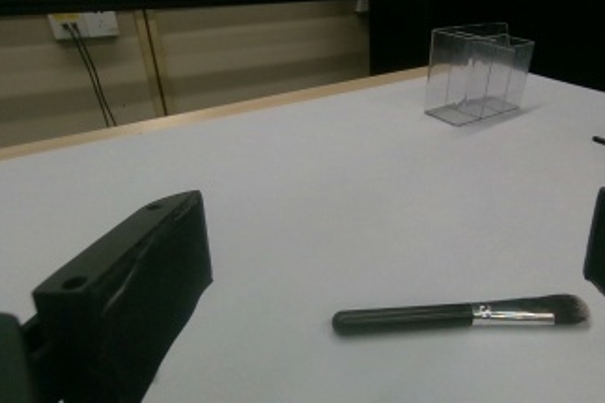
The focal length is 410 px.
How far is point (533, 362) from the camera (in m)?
0.203
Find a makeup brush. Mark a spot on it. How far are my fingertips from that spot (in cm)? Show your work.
Where the fingertips would meet: pixel (391, 206), depth ≈ 11.4 cm
Makeup brush: pixel (559, 308), depth ≈ 22.3 cm
Forward = object depth − fingertip depth = 22.3 − 11.4 = 10.9 cm
Right of the fingertips ≈ 10.2 cm
Down from the fingertips ≈ 6.4 cm
Total distance = √(forward² + right² + down²) = √(10.9² + 10.2² + 6.4²) = 16.2 cm
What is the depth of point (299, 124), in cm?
46.6
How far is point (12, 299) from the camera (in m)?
0.227
